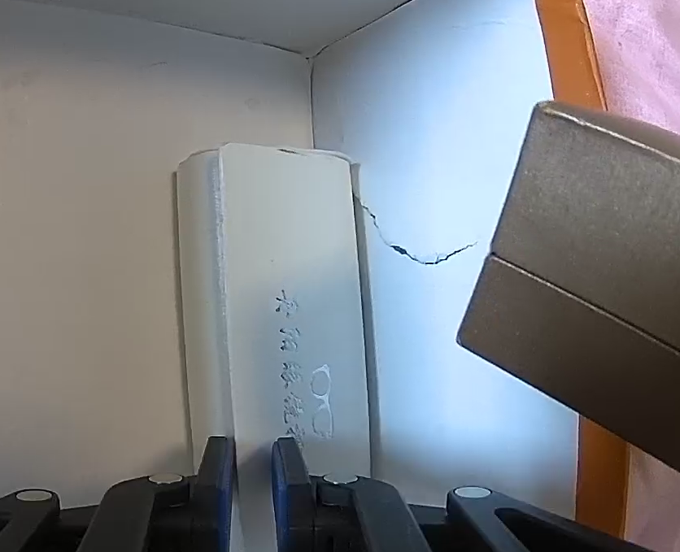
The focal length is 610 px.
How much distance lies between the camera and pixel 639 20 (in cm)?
20.9

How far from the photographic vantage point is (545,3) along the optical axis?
154 mm

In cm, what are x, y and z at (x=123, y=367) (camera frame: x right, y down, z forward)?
(-6.4, 2.7, 17.1)

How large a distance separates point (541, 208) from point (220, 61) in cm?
14.5

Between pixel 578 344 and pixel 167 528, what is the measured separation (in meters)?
0.08

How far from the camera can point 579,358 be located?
3.75 inches

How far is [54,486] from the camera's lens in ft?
0.50

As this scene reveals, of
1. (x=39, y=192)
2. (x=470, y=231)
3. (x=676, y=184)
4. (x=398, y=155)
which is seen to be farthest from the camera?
(x=398, y=155)

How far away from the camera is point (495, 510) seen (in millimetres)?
94

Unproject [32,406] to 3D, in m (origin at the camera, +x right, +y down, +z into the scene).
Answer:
(-0.085, 0.036, 0.151)

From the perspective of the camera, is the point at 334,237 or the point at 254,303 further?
the point at 334,237

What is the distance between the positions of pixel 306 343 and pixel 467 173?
7.0 cm

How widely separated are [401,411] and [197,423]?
68mm

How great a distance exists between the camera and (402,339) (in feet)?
0.65

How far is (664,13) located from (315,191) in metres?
0.17

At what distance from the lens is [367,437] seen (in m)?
0.20

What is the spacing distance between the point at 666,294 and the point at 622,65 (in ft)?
0.54

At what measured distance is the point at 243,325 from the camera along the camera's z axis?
0.17 m

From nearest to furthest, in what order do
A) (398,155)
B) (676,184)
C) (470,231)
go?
1. (676,184)
2. (470,231)
3. (398,155)

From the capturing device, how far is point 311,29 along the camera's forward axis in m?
0.21

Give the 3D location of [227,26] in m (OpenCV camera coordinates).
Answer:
(-0.037, -0.088, 0.198)

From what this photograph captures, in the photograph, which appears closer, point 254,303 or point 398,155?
point 254,303

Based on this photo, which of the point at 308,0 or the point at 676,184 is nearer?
the point at 676,184
